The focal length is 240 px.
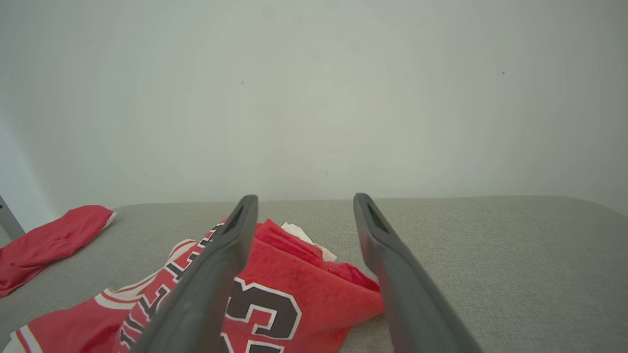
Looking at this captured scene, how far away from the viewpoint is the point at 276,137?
61.8 cm

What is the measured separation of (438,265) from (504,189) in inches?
16.84

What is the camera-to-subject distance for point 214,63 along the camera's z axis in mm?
574

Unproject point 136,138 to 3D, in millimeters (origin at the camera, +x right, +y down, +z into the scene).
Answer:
(-531, -169, 698)

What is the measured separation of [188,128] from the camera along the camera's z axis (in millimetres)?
654

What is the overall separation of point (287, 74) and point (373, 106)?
0.211 meters

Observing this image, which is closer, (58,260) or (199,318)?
(199,318)

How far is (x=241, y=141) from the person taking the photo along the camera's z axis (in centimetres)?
64.1

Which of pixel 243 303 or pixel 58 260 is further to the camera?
pixel 58 260

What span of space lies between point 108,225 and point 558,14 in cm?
95.6

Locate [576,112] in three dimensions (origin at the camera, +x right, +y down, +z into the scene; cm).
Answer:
(53.8, -17.0, 46.5)

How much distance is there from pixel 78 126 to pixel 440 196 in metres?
1.090

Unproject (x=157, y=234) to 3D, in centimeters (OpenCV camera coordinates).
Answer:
(-27.0, 6.8, 40.5)

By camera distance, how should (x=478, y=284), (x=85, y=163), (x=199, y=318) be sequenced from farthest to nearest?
(x=85, y=163) > (x=478, y=284) > (x=199, y=318)

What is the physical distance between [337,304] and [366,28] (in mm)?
534

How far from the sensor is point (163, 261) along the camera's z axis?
13.05 inches

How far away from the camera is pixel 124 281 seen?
30.4 centimetres

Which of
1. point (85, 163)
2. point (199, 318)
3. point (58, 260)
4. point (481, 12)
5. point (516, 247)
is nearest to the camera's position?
point (199, 318)

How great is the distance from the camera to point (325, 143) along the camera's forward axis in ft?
1.967

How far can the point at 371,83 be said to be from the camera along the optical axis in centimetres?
52.7

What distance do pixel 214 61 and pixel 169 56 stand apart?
125mm

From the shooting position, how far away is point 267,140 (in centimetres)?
62.5

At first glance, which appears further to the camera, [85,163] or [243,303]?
[85,163]
